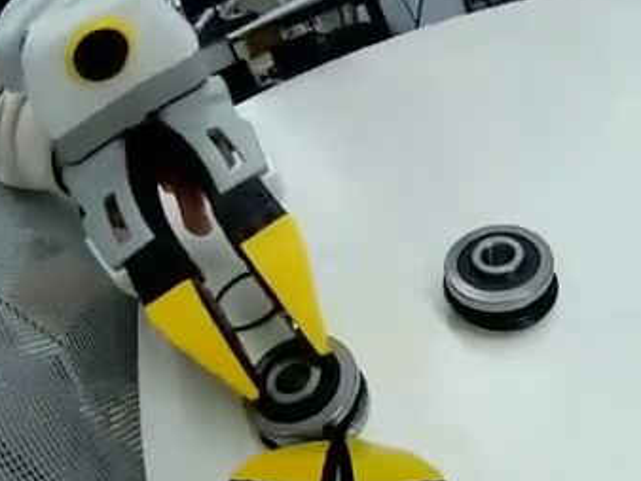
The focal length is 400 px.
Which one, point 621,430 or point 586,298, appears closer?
point 621,430

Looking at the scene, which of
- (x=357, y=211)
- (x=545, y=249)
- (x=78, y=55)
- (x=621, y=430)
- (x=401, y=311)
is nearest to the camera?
(x=621, y=430)

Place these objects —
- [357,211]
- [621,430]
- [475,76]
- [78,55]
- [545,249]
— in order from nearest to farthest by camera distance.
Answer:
[621,430] < [78,55] < [545,249] < [357,211] < [475,76]

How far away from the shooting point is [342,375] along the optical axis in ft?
0.40

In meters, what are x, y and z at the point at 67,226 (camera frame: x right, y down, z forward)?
(-0.198, -0.012, 0.269)

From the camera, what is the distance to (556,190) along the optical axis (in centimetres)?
17.7

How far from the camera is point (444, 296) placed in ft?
0.51

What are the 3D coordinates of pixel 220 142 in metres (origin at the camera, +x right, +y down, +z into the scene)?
(-0.040, -0.039, 0.154)

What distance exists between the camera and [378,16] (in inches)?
33.06

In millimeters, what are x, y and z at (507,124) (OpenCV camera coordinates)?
(128, -81, 246)

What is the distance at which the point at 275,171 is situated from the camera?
312mm

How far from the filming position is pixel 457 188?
208 mm

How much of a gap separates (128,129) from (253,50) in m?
3.91

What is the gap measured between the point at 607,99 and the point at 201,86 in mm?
276

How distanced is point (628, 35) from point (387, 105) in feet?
1.12

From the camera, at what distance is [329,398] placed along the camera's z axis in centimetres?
11.7

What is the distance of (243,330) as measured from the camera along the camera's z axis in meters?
0.18

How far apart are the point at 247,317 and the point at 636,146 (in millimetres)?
240

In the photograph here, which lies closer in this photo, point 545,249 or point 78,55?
point 78,55

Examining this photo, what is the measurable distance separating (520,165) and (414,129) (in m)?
0.10

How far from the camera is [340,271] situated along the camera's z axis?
0.19m

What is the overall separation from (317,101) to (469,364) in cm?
36.7

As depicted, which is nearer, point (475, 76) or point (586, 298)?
point (586, 298)
